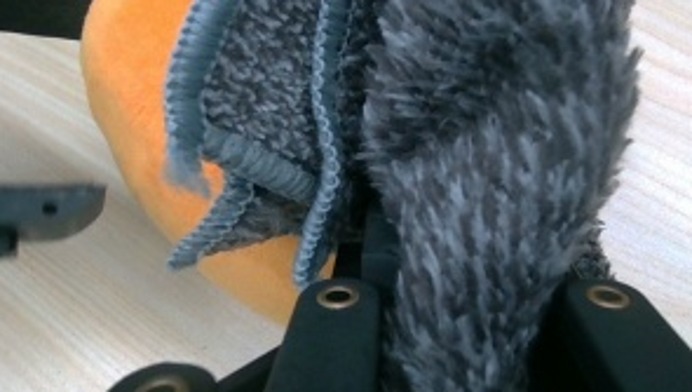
Question: Let me know the depth of pixel <491, 22>. In cm, please.
Answer: 6.5 cm

Question: What is the Euclidean distance between pixel <554, 289> and pixel <277, 134>? In cm, please.
Answer: 5.0 cm

Question: If you stretched a string from pixel <498, 170> straight to pixel <235, 48>, how long would it be? In cm, please.
Answer: 4.7 cm

Question: Pixel <491, 22> from pixel <329, 156>, distance? In cm, please.
Answer: 3.3 cm

